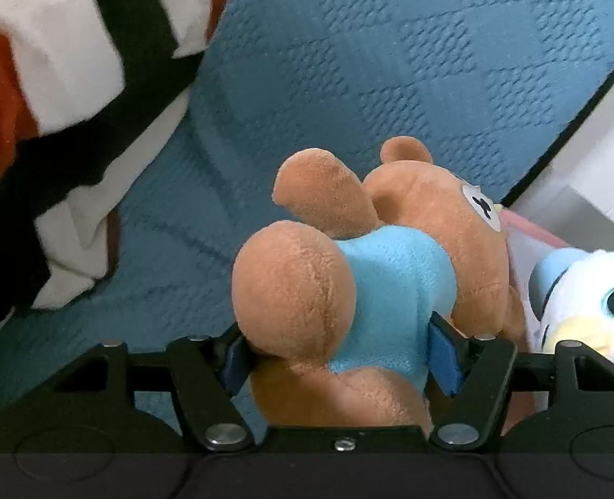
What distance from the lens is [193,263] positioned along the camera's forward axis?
372mm

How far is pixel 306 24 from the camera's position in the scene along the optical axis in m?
0.34

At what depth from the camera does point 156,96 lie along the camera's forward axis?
36.2cm

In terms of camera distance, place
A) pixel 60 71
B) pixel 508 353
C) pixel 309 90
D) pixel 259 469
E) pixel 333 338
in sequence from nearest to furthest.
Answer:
pixel 259 469 → pixel 508 353 → pixel 333 338 → pixel 60 71 → pixel 309 90

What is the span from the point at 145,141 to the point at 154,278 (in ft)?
0.47

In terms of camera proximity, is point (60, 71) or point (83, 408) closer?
point (83, 408)

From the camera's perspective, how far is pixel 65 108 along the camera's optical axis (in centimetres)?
25.0

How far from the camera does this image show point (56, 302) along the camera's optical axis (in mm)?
277

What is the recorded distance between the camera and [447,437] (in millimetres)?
62

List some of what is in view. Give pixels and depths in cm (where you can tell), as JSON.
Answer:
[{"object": "brown teddy bear", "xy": [346, 260]}, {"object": "blanket", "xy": [27, 74], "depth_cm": 21.3}, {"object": "blue quilted spread", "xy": [426, 26], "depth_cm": 31.5}]

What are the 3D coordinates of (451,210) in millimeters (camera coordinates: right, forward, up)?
(68, 182, 18)

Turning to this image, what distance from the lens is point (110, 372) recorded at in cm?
8.6

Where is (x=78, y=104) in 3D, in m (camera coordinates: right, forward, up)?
(-0.181, 0.263, 0.108)

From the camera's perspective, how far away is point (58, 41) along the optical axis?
23.4 centimetres

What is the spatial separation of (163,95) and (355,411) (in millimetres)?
367

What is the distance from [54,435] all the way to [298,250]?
3.23 inches

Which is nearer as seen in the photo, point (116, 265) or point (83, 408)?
point (83, 408)

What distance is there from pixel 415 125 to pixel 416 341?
297mm
